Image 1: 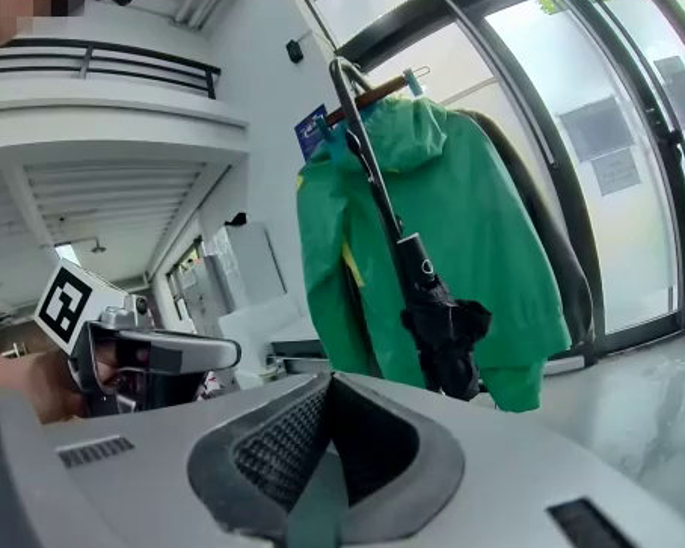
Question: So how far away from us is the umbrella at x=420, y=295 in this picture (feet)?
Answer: 1.1 feet

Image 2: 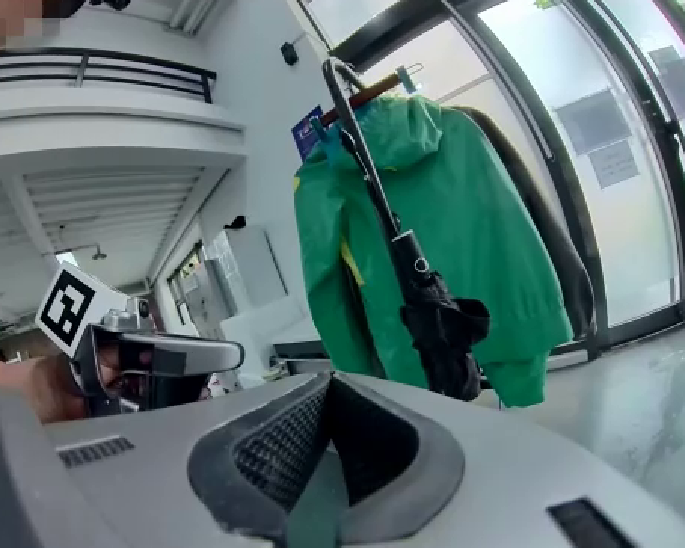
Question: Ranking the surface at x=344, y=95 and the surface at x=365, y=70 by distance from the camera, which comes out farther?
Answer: the surface at x=365, y=70

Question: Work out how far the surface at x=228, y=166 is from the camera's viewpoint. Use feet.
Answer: 6.5 feet

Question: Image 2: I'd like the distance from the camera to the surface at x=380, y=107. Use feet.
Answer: 1.4 feet

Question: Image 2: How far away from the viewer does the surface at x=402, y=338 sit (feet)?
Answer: 1.5 feet

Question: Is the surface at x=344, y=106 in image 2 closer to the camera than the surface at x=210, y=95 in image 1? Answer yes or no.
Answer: yes

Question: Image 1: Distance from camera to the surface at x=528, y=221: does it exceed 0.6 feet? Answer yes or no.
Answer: yes

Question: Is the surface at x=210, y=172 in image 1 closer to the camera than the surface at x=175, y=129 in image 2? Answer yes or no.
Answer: no

